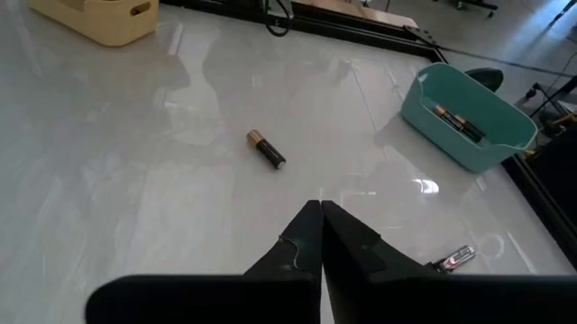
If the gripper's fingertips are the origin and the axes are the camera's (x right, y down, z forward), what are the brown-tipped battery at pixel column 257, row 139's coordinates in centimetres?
(-4.5, -4.3, 19.0)
